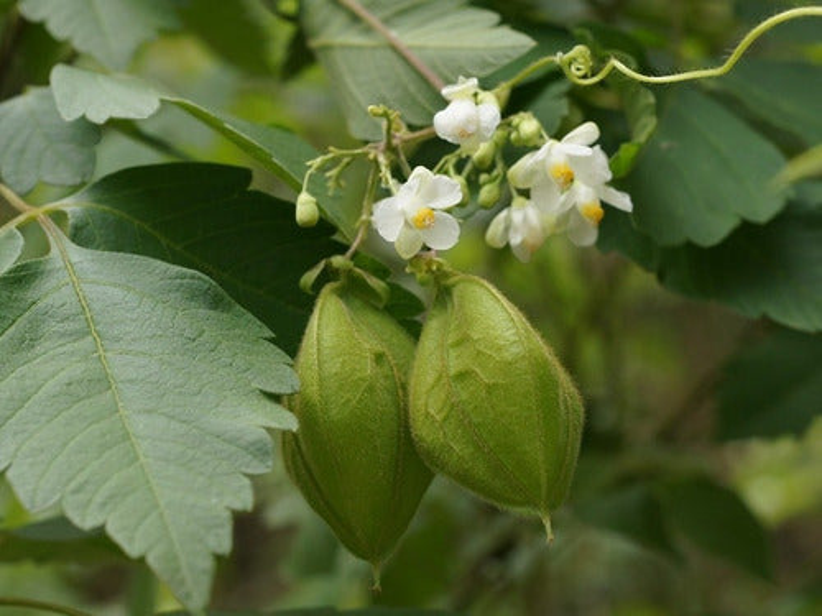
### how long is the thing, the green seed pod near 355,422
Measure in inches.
About 2.1 in.

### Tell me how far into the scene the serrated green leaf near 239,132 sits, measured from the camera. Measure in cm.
About 34.3 cm from the camera.

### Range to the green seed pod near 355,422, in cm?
It's about 32.5 cm away.

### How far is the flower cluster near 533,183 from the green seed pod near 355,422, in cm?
Estimated: 6.2 cm.

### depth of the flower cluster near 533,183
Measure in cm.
35.3 cm or so.

